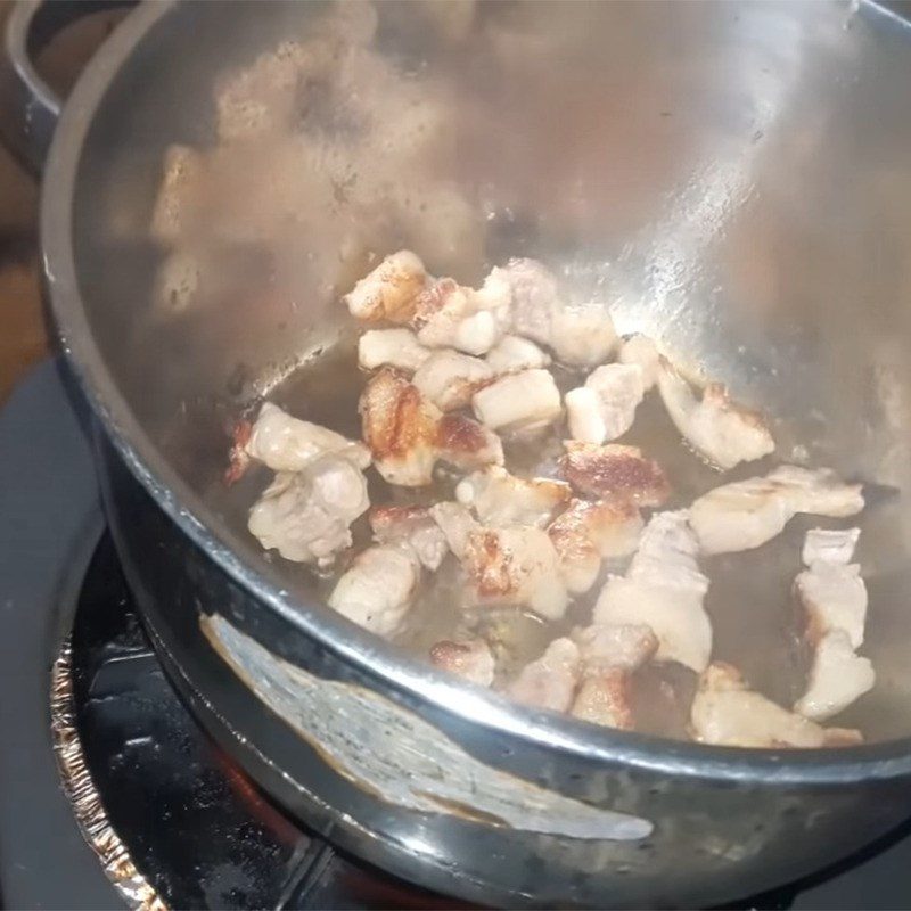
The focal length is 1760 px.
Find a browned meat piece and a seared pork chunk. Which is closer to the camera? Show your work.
Browned meat piece: at (752, 716), depth: about 44.9 cm
Seared pork chunk: at (768, 506), depth: about 50.3 cm
Compare the depths: 44.9 < 50.3
Answer: browned meat piece
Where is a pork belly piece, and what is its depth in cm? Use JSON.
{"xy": [832, 624], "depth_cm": 48.5}
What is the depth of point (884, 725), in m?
0.482
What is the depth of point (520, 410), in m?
0.518
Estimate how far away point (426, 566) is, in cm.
48.5
